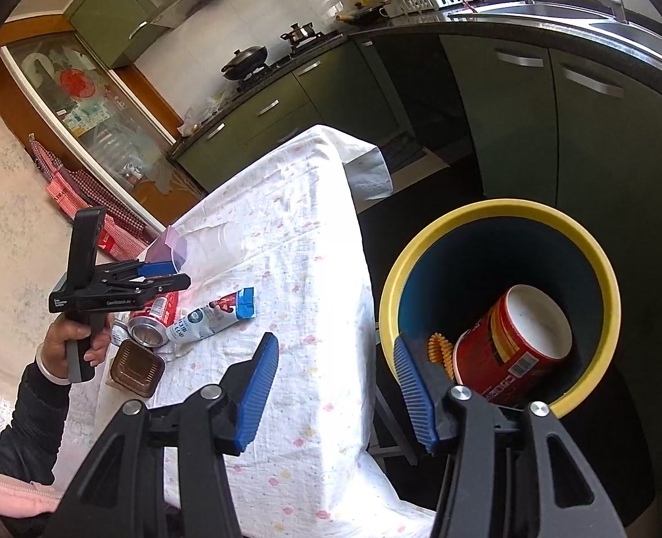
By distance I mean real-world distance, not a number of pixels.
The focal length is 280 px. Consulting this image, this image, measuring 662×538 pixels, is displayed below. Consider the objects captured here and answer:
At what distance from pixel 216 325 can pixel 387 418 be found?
1.572 ft

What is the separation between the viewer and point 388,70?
1044 millimetres

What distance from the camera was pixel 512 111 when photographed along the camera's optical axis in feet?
1.58

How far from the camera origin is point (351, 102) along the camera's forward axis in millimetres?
1404

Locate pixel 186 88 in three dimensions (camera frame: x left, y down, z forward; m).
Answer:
(1.062, -1.327, 1.505)

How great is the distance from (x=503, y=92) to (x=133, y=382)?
2.992 ft

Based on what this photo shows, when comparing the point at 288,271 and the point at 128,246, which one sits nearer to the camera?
the point at 288,271

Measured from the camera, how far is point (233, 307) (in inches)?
10.95

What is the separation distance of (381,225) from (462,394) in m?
1.24

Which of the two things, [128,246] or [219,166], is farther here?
[219,166]

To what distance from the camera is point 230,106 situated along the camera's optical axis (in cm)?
130.9

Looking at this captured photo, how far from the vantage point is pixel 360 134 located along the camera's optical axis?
5.125 ft

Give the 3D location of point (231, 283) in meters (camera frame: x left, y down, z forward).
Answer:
(0.125, 0.018, 0.334)

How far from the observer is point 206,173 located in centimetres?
155.0

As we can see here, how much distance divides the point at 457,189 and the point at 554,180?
0.69 m

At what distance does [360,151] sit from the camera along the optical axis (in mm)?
489

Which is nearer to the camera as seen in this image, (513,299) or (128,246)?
(513,299)

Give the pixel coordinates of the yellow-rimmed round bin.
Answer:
(609,301)
